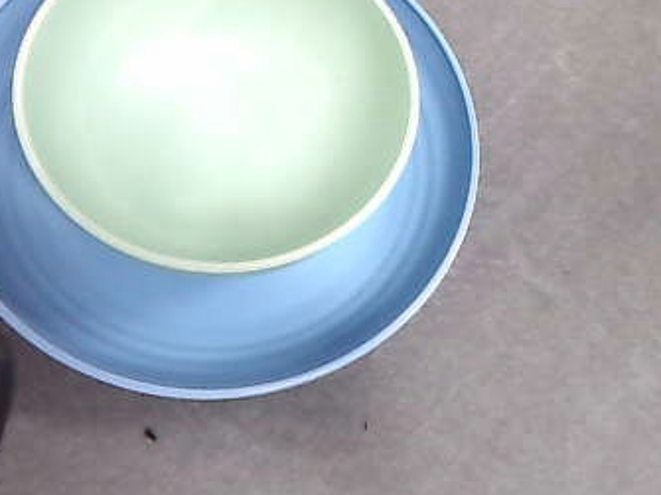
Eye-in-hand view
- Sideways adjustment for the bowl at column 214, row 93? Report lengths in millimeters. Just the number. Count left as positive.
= 52
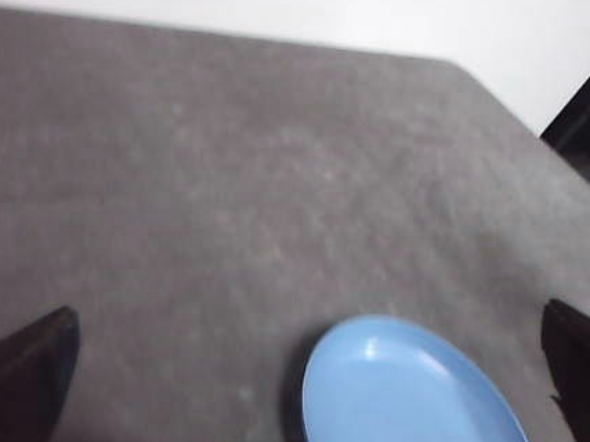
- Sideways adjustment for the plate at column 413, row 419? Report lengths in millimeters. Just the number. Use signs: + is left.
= -77
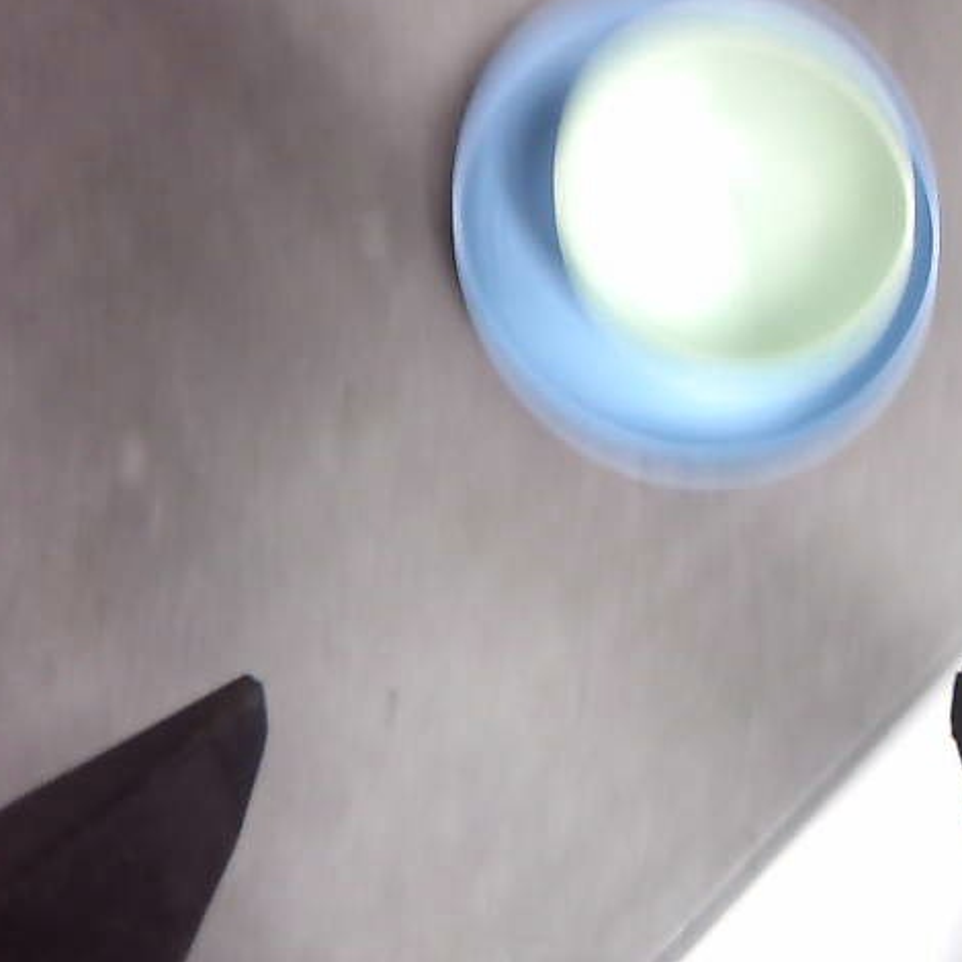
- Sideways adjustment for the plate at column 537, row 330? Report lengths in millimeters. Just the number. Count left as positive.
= 31
